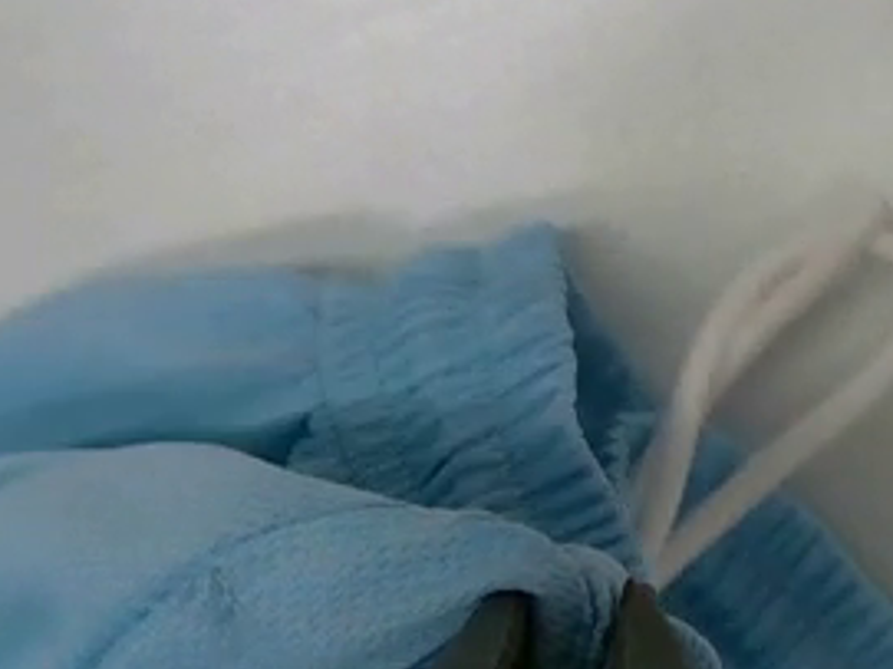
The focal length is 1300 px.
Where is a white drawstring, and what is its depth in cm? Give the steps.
Location: (766, 301)
Edge pixels: (705, 320), (816, 450)
Span in pixels = √((816 − 705)² + (450 − 320)²) = 171 px
Real span ≈ 3.8 cm
Distance from the camera = focal length × real span / span in pixels = 1300 × 3.8 / 171 = 28.9 cm
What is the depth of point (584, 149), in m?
0.260
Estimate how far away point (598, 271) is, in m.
0.268
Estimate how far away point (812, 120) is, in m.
0.256
